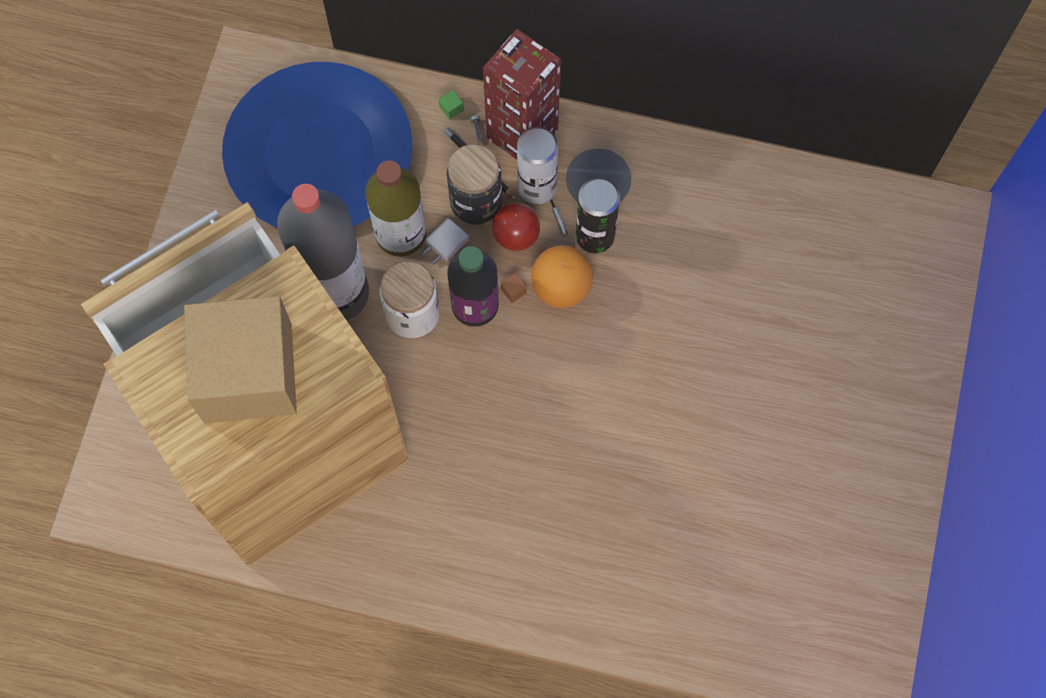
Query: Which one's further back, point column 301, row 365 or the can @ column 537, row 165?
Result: The can @ column 537, row 165 is more distant.
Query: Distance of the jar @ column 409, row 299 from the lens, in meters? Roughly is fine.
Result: It's about 2.0 m away.
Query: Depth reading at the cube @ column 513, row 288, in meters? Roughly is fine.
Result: Roughly 2.1 m from the viewpoint.
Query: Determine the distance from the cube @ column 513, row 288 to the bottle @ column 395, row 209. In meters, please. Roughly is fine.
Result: They're about 0.2 m apart.
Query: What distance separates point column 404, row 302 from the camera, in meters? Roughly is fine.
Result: I'd say 2.0 m.
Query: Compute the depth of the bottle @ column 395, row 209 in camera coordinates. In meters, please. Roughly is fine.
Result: 2.0 m.
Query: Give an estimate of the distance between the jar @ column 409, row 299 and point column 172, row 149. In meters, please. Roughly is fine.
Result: That's roughly 1.1 m.
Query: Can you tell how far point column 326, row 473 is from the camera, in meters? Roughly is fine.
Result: That's 1.9 m.
